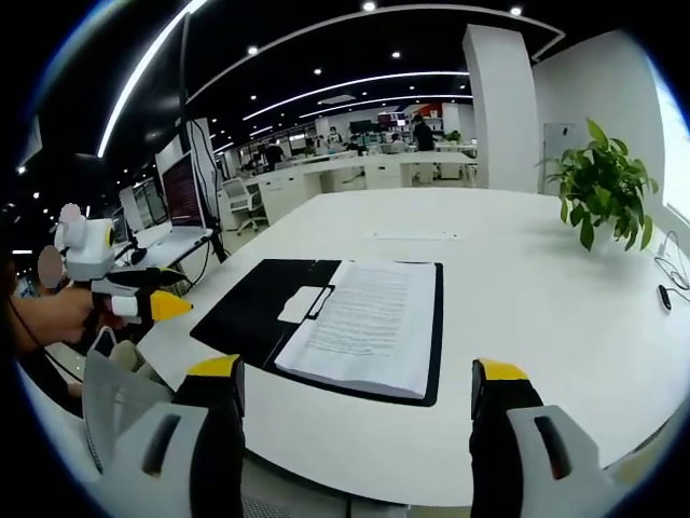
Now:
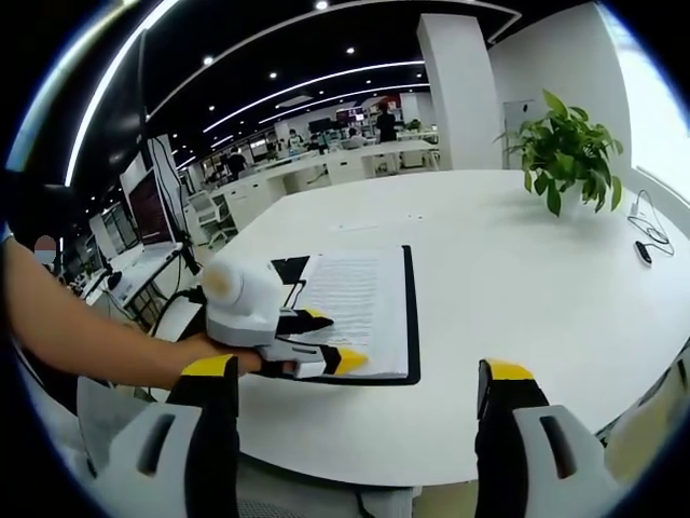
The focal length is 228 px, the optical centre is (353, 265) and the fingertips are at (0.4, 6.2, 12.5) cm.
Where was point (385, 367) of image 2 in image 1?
[404, 384]
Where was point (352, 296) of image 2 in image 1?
[379, 308]
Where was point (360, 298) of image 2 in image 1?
[388, 311]
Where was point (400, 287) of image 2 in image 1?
[429, 305]
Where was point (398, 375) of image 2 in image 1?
[415, 395]
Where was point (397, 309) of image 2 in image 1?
[423, 327]
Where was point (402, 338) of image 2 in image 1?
[424, 358]
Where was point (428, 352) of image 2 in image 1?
[447, 375]
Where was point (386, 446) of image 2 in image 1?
[392, 462]
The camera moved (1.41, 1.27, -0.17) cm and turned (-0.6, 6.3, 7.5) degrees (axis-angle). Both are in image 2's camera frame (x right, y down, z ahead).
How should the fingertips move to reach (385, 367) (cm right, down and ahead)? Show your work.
Same point in image 1: (404, 384)
Lens distortion: too large to triangulate
Estimated depth ≈ 25.1 cm
Right of the camera ≈ 3.8 cm
Down from the camera ≈ 12.2 cm
Offset = (right, down, depth) - fingertips = (3.8, 12.2, 25.1) - (0.4, 6.2, 12.5) = (3.4, 6.0, 12.6) cm
Between the fingers? no
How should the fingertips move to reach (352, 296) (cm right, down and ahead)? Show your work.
Same point in image 1: (379, 308)
Lens distortion: small
With the camera's turn undone = (379, 308) rotated by (0.6, -6.3, -7.5) degrees = (359, 303)
Disparity in x = 359 - 352 = 7 px, too small to triangulate
Estimated depth ≈ 37.9 cm
Right of the camera = (x - centre x) · depth / focal length = (352 - 353) · 37.9 / 228 = -0.2 cm
Down from the camera = (y - centre y) · depth / focal length = (296 - 265) · 37.9 / 228 = 5.2 cm
Offset = (right, down, depth) - fingertips = (-0.2, 5.2, 37.9) - (0.4, 6.2, 12.5) = (-0.6, -1.0, 25.4) cm
Between the fingers? no
